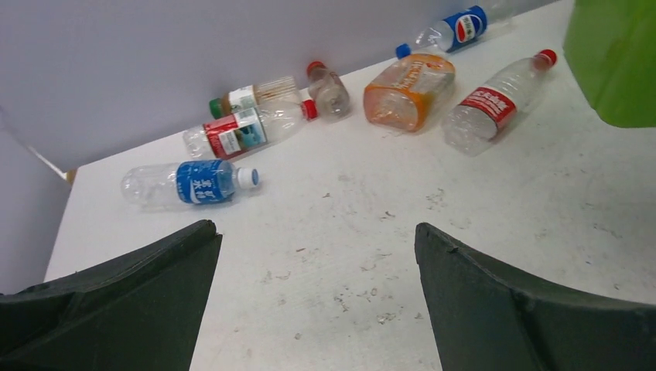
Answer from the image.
**Question:** Work out whether pixel (524, 225) or pixel (333, 127) is the more distant one.
**Answer:** Pixel (333, 127).

**Question:** Work out whether pixel (271, 346) or pixel (517, 295) is the more distant one.
**Answer:** Pixel (271, 346).

**Question:** Work out whether pixel (336, 321) or pixel (650, 134) is the more distant one.
**Answer:** Pixel (650, 134).

